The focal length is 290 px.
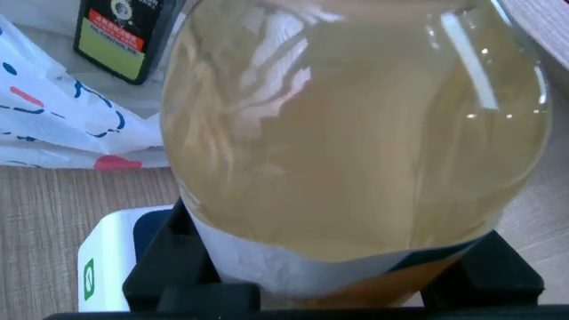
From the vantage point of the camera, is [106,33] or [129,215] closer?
[129,215]

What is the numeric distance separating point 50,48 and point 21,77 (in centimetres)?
14.1

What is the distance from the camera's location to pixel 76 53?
23.9 centimetres

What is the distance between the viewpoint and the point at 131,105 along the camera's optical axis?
0.773 feet

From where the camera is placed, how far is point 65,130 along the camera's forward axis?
0.15 m

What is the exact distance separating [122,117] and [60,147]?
0.05m

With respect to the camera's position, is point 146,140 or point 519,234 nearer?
point 146,140

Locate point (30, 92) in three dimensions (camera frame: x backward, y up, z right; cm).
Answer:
(-13.1, 3.1, -11.5)

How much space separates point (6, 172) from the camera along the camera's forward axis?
17.2cm

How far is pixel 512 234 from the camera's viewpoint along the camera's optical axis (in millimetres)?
346

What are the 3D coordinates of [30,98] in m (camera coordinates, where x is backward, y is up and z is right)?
(-0.134, 0.029, -0.118)

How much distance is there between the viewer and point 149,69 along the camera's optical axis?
25.0 centimetres

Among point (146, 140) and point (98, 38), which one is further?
point (98, 38)

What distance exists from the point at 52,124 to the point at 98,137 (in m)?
0.02

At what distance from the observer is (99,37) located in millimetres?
229

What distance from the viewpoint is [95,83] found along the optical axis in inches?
8.99

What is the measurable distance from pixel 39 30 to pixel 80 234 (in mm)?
176

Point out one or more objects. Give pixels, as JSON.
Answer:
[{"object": "scanner", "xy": [101, 261]}, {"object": "jar", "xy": [356, 133]}]
